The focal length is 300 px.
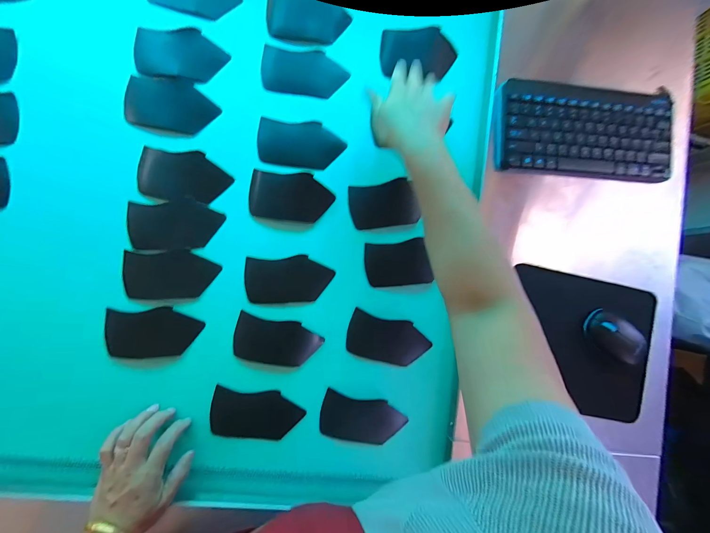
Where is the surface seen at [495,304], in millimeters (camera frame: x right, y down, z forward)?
(140, 38, 301)

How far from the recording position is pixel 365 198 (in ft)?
1.538

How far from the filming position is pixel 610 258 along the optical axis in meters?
0.660

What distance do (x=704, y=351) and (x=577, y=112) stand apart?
0.682 meters

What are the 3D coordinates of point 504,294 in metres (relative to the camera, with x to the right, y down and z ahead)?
(0.148, 0.028, 0.298)

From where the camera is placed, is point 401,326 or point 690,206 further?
point 690,206

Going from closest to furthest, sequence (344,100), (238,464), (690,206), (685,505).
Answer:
(238,464) → (344,100) → (685,505) → (690,206)

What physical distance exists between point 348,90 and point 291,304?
1.139ft

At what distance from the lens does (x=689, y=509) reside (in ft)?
2.223

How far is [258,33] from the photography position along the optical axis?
46.8cm

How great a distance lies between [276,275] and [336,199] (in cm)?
14.7

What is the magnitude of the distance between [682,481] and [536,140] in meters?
0.857

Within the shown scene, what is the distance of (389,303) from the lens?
18.46 inches

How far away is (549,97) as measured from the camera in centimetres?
45.6

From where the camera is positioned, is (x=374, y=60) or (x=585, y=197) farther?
(x=585, y=197)

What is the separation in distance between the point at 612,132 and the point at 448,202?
0.365 meters

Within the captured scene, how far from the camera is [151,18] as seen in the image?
0.452 meters

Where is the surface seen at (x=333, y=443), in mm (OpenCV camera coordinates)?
(-33, 265, 454)

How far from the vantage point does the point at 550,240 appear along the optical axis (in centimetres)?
84.3

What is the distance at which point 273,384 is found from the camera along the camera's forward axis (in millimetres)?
450

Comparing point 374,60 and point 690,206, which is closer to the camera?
point 374,60

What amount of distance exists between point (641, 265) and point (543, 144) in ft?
1.114

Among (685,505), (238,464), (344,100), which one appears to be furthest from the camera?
(685,505)
